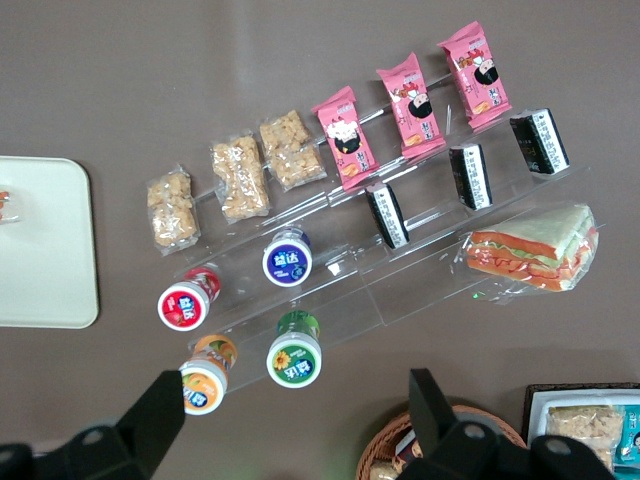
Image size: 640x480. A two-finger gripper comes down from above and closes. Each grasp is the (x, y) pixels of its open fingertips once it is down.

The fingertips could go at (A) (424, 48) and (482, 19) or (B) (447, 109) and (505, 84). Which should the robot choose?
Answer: B

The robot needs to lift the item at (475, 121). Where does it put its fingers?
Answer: [[441, 92], [492, 53]]

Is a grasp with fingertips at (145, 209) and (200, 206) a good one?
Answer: Yes

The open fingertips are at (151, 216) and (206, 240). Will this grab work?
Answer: No

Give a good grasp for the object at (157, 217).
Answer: [[145, 216], [201, 202]]

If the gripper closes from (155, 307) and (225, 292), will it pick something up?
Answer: Yes

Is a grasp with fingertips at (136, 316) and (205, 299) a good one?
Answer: No

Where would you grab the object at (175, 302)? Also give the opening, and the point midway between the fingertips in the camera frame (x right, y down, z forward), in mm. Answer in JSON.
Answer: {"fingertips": [[166, 278], [214, 319]], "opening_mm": 76, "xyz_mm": [-163, 71, 467]}

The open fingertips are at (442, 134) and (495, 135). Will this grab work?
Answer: No

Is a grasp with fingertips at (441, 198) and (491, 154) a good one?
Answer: Yes

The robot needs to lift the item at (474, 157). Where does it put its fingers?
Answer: [[442, 187], [493, 184]]

